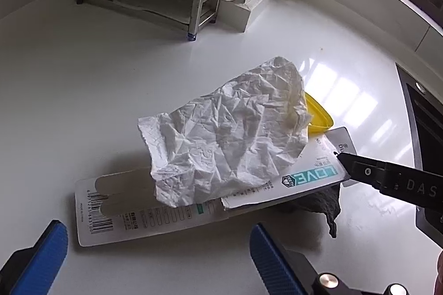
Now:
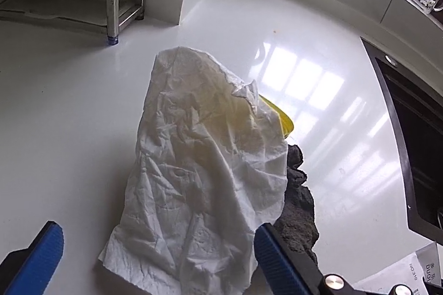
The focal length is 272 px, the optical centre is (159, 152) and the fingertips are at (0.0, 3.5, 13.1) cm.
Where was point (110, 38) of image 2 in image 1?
[190, 35]
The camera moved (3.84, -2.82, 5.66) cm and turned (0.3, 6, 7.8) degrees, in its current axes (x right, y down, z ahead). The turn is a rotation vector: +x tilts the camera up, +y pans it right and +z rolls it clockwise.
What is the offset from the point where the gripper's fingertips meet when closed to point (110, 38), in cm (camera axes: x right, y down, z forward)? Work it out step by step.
In image 1: (190, 35)
Lens distortion: too large to triangulate
Depth ≈ 28.0 cm
Right of the camera ≈ -5.4 cm
Down from the camera ≈ -12.6 cm
From the fingertips = (right, down, depth) - fingertips = (-5.4, -12.6, 28.0) - (0.0, 3.5, 13.1) = (-5.4, -16.1, 14.9) cm
Would closing now pinch that exact spot? no
